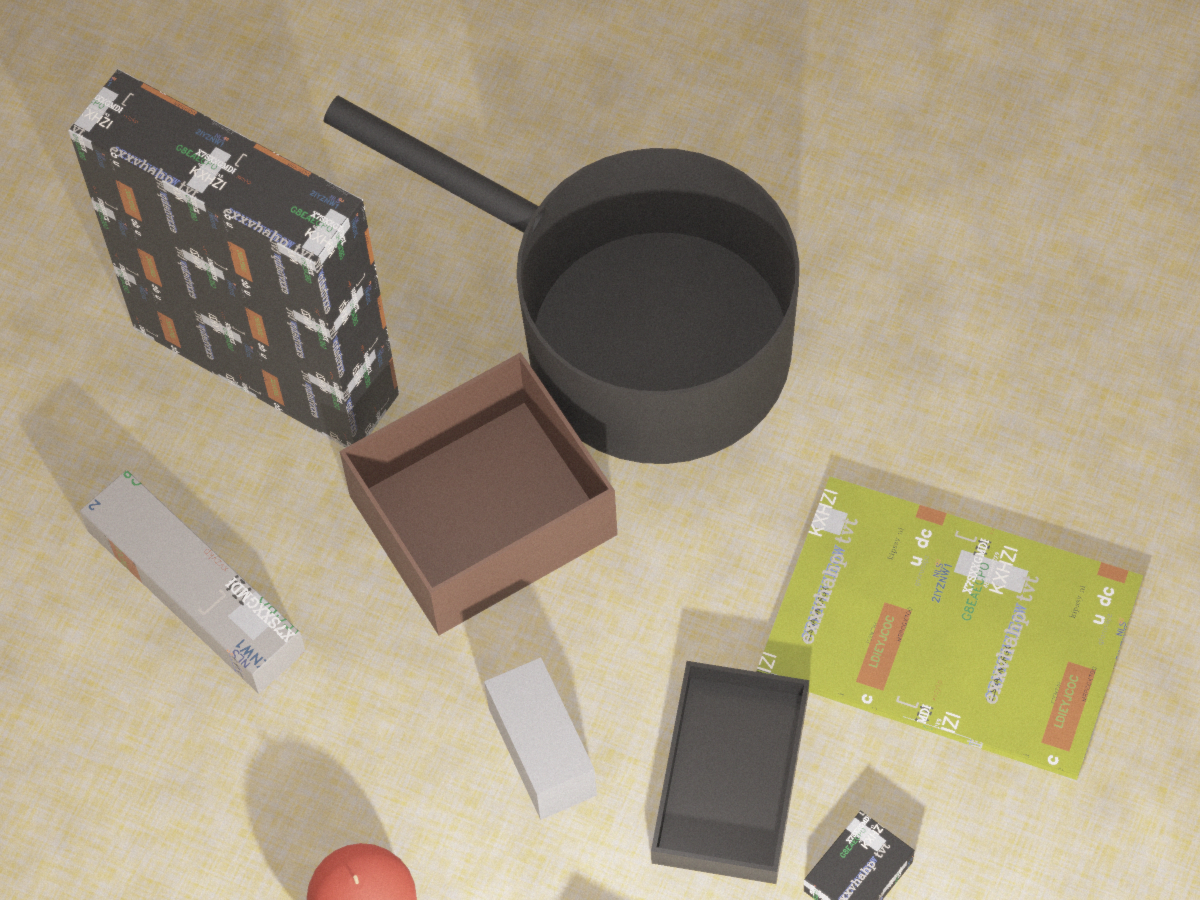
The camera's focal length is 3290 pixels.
The overall length of the block at <541, 738> works out to 0.10 meters.
The overall length of the tray at <730, 772> works out to 0.15 meters.
The overall length of the box at <193, 581> works out to 0.19 meters.
The real-world distance between the box at <193, 581> and the tray at <730, 772> is approximately 0.40 meters.
From the lens, the bin at <480, 493> is about 2.37 meters away.
The true width of the tray at <730, 772> is 0.09 meters.
A grasp on the block at <541, 738> requires a jaw opening of about 0.05 meters.
